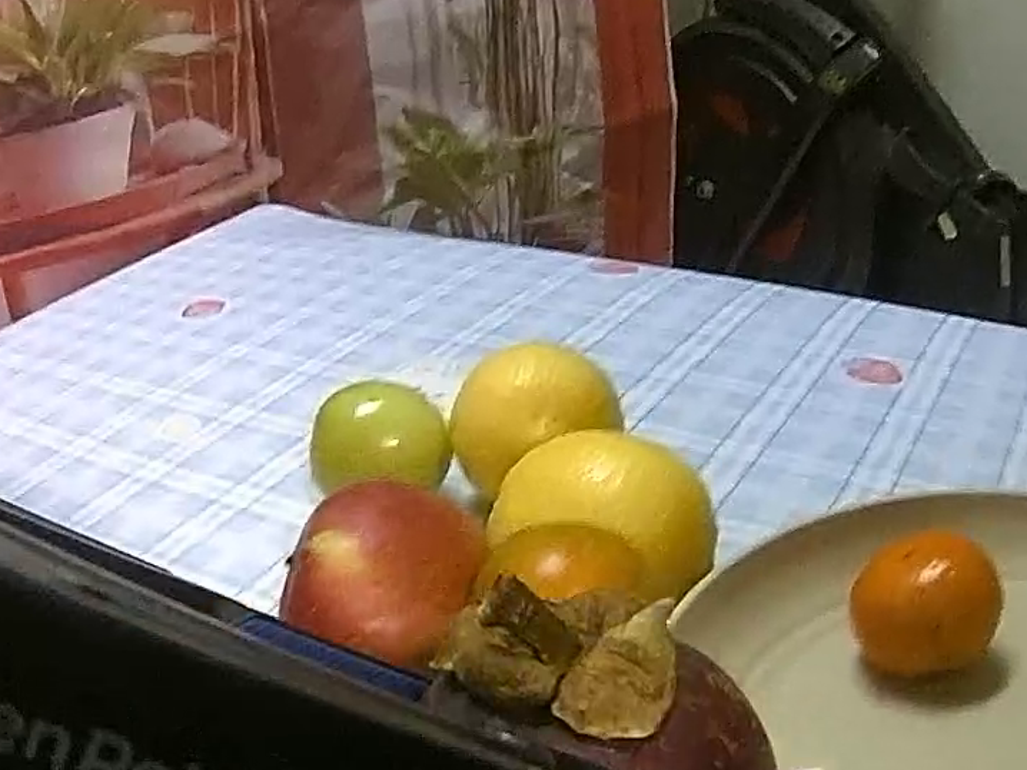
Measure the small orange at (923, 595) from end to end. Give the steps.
True size ≈ 3.6 cm
Edge pixels: (909, 536), (943, 672)
Size in the image = √((943 − 909)² + (672 − 536)²) = 140 px
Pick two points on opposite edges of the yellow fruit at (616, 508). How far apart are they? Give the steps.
True size ≈ 5.9 cm
Edge pixels: (508, 473), (715, 541)
Size in the image = √((715 − 508)² + (541 − 473)²) = 218 px
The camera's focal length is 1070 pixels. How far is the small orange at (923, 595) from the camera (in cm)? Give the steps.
Distance = focal length × true size / size in the image = 1070 × 3.6 / 140 = 27.5 cm
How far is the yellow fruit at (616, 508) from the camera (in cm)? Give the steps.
Distance = focal length × true size / size in the image = 1070 × 5.9 / 218 = 29.0 cm
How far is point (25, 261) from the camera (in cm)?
93.5
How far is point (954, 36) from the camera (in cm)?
132.0
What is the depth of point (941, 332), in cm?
47.9
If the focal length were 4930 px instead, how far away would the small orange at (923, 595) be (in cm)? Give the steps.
Distance = focal length × true size / size in the image = 4930 × 3.6 / 140 = 126.8 cm
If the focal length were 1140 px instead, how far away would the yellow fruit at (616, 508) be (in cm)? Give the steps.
Distance = focal length × true size / size in the image = 1140 × 5.9 / 218 = 30.9 cm
